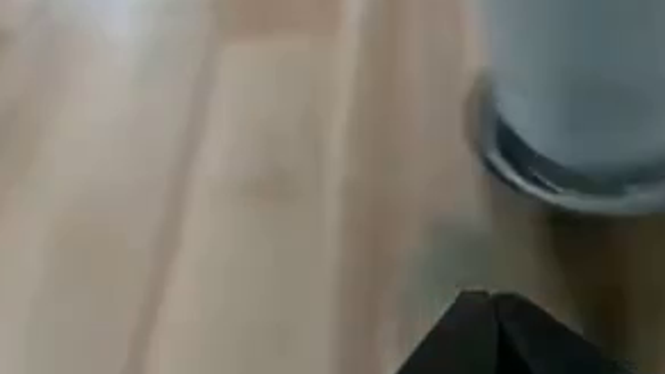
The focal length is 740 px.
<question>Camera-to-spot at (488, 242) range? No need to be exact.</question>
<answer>Approximately 19 centimeters.</answer>
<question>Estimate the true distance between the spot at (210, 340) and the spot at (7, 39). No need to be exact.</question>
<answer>Approximately 18 centimeters.</answer>
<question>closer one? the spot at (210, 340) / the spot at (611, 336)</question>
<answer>The spot at (611, 336).</answer>
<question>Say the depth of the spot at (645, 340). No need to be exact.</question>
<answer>Approximately 16 centimeters.</answer>
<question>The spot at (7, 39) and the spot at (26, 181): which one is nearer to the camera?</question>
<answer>The spot at (26, 181).</answer>
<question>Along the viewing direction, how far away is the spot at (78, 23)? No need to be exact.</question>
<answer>Approximately 31 centimeters.</answer>
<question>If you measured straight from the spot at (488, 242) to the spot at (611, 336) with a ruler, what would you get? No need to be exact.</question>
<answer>Approximately 4 centimeters.</answer>
